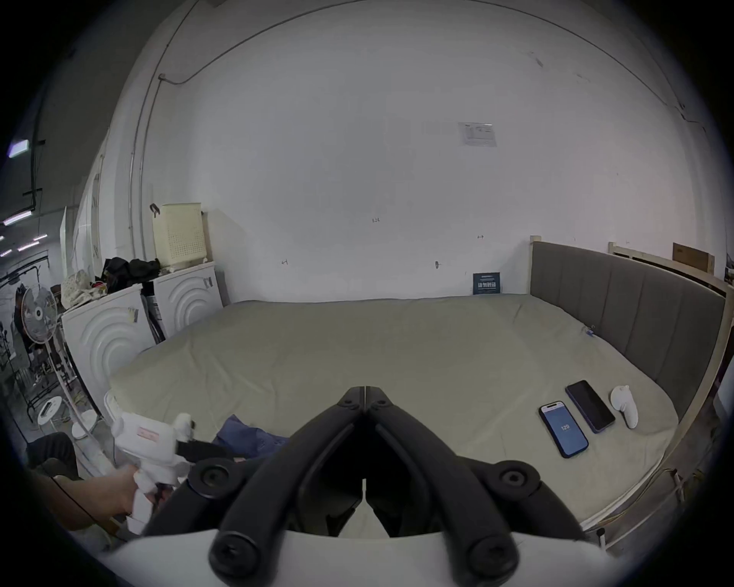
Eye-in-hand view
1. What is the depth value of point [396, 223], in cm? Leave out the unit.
119.4
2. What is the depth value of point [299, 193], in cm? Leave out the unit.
123.6
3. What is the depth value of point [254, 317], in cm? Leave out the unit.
111.0
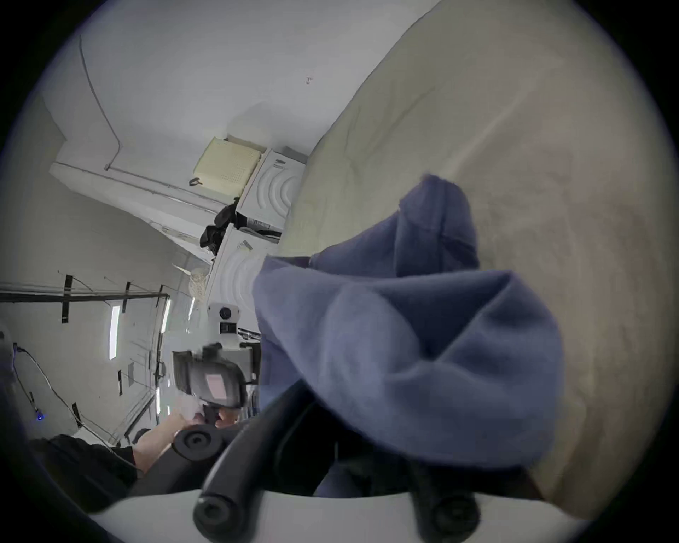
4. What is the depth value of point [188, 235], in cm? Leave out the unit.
239.2
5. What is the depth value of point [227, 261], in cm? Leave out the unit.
106.0
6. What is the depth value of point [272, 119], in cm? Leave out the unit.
107.6
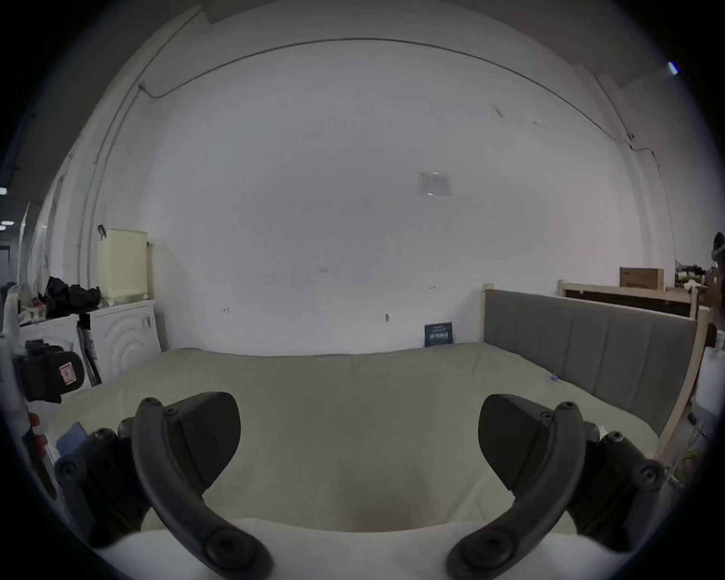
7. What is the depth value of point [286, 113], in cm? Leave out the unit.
106.9
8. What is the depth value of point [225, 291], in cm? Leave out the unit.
113.4
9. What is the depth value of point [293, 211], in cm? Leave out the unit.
112.6
